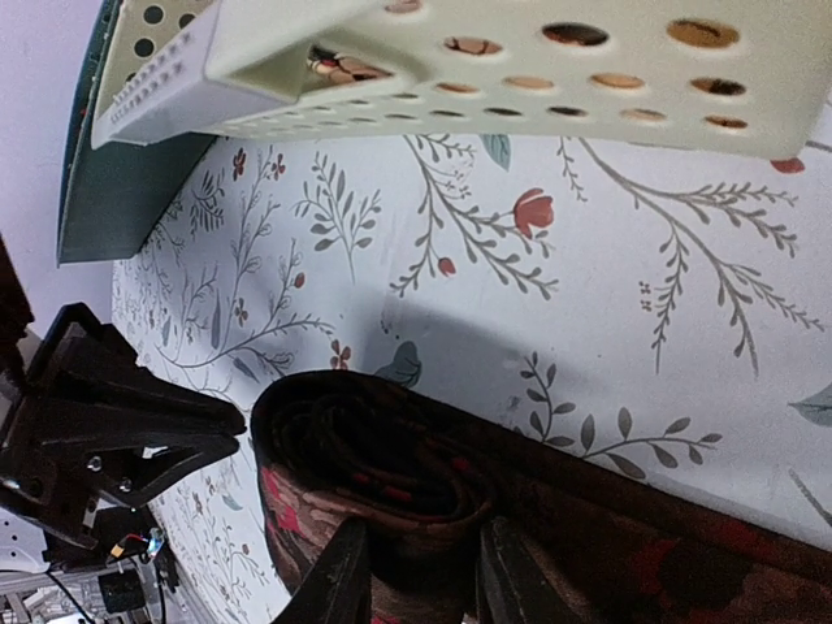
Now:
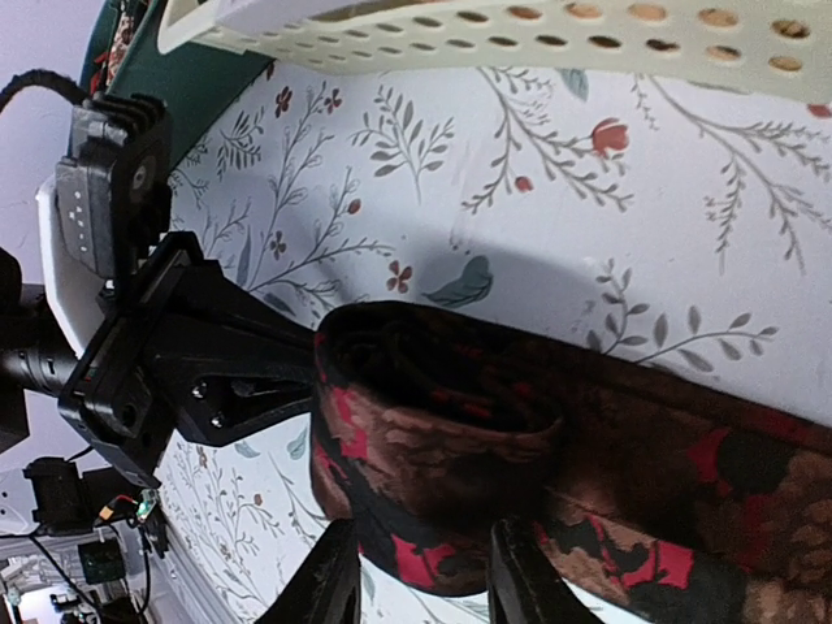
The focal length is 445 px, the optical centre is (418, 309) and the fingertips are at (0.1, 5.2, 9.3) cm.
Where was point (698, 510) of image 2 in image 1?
[636, 621]
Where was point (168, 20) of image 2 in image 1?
[99, 111]
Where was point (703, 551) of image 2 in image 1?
out of view
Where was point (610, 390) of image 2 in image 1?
[548, 487]
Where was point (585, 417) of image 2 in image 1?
[521, 513]
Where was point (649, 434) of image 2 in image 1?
[587, 538]
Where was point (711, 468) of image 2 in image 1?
[653, 580]
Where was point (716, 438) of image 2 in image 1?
[662, 548]
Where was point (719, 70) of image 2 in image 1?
[649, 131]
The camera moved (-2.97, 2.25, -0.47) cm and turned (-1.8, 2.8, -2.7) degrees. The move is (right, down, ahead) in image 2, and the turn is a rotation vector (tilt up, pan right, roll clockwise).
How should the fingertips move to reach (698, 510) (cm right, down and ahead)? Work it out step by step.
Match in image 1: (636, 621)
Lens distortion: too large to triangulate
Depth ~ 8.8 cm
Right of the camera ~ 7.0 cm
Down from the camera ~ 5.1 cm
Offset = (right, down, depth) - fingertips = (7.0, 5.1, 8.8) - (0.1, 5.2, 9.3) = (6.9, -0.1, -0.5) cm
Would closing now pinch that exact spot? no
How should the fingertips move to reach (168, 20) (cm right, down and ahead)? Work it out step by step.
Match in image 1: (99, 111)
Lens distortion: too large to triangulate
Depth ~ 12.0 cm
Right of the camera ~ -9.1 cm
Down from the camera ~ -10.5 cm
Offset = (right, down, depth) - fingertips = (-9.1, -10.5, 12.0) - (0.1, 5.2, 9.3) = (-9.2, -15.7, 2.7) cm
Would closing now pinch that exact spot? no
